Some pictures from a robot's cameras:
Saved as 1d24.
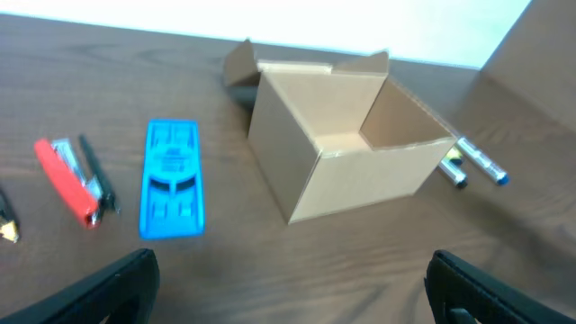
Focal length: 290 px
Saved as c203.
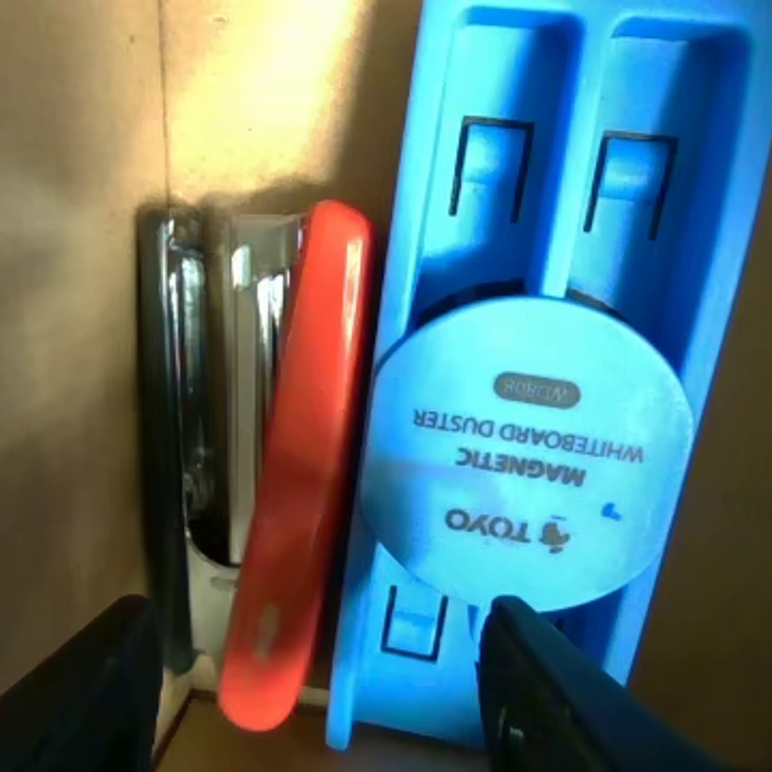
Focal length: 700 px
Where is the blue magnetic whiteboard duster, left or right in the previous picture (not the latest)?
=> Left
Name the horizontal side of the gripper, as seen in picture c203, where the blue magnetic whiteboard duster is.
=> Right
